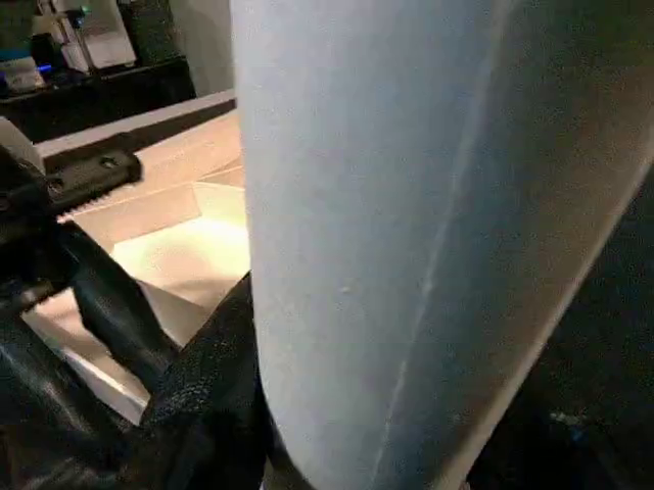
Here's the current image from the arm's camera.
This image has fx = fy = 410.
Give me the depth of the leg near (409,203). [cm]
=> 4.2
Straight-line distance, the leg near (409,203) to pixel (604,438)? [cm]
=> 5.4
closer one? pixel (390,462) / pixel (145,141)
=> pixel (390,462)
